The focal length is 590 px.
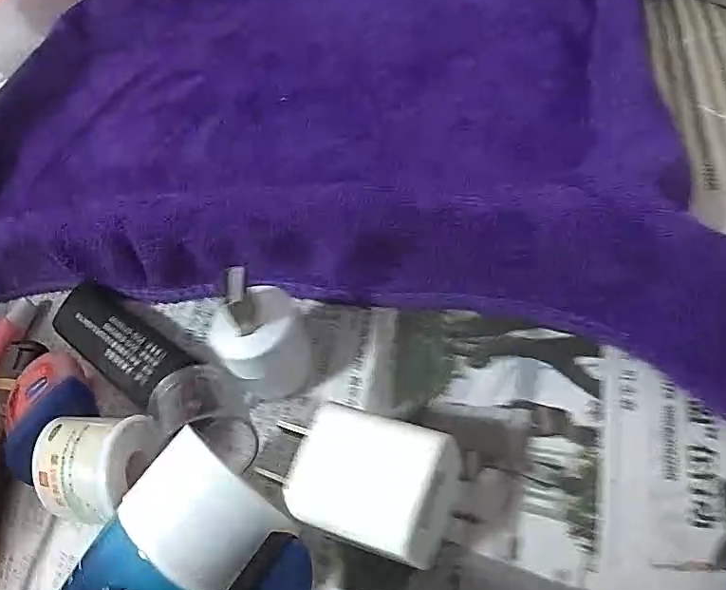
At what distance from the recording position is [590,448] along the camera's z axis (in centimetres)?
12.4

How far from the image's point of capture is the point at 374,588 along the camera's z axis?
121 millimetres

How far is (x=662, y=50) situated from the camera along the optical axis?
20.6 centimetres

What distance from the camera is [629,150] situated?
127 mm

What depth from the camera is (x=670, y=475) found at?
0.12 m

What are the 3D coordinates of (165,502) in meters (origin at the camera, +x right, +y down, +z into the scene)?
(-0.042, 0.039, 0.108)

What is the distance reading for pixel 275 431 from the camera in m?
0.15

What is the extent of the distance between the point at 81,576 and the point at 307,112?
0.17 metres

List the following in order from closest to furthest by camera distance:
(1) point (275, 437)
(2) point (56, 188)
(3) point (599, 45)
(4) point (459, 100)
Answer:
(1) point (275, 437) → (3) point (599, 45) → (4) point (459, 100) → (2) point (56, 188)

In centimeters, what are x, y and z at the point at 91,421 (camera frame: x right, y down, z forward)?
(-7.3, 2.9, 14.0)

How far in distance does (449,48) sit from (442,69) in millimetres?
16

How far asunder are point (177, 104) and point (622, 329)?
21.9 cm

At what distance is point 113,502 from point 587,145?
0.17 metres

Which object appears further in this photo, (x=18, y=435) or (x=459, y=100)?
(x=459, y=100)

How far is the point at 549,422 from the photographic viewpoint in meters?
0.13

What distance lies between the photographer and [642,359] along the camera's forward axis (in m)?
0.13

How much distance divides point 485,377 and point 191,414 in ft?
0.26

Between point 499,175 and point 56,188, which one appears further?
point 56,188

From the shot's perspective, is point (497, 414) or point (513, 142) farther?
point (513, 142)

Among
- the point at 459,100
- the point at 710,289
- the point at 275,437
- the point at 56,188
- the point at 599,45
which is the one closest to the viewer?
the point at 710,289

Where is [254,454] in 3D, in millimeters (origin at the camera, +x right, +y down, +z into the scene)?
(-30, 41, 150)

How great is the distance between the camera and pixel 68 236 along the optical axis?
6.78 inches

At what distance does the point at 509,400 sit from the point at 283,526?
64 millimetres
